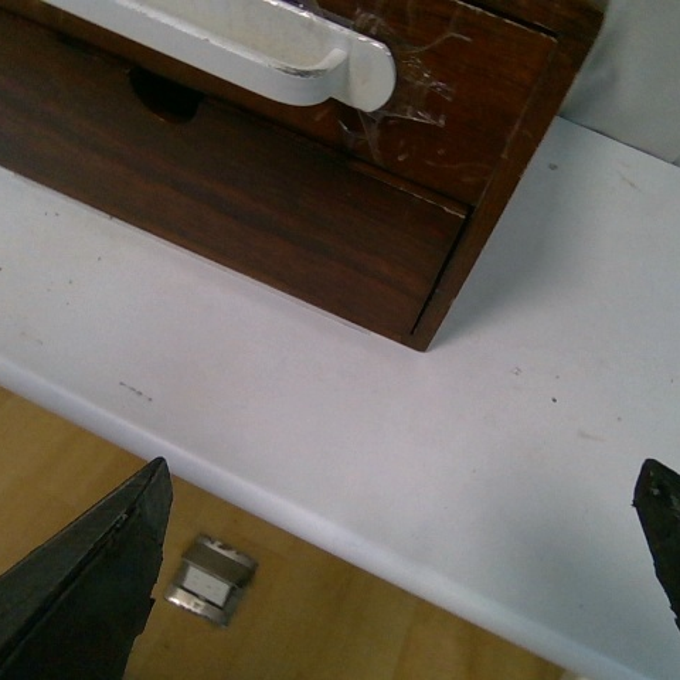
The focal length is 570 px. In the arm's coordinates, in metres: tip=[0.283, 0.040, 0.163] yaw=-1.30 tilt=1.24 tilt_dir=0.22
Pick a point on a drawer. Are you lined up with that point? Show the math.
Drawer: pixel (488, 85)
Where the gripper would land if it went straight down: (284, 679)
Gap right in the image ~ 0.046 m
Gap up in the image ~ 0.171 m
Image right, in the arm's axes = (cos(yaw), sin(yaw)) = (cos(-1.30), sin(-1.30)) = (0.267, -0.964)
Image up, in the arm's axes = (-sin(yaw), cos(yaw)) = (0.964, 0.267)
Move = gap right * image right + gap up * image up = 0.046 * (0.267, -0.964) + 0.171 * (0.964, 0.267) = (0.177, 0.001) m
Target = tip + move = (0.283, 0.040) + (0.177, 0.001) = (0.460, 0.041) m
Length of the move = sqrt(0.177**2 + 0.001**2) = 0.177 m
Lined up (within 0.02 m)? 0.177 >= 0.02, so no
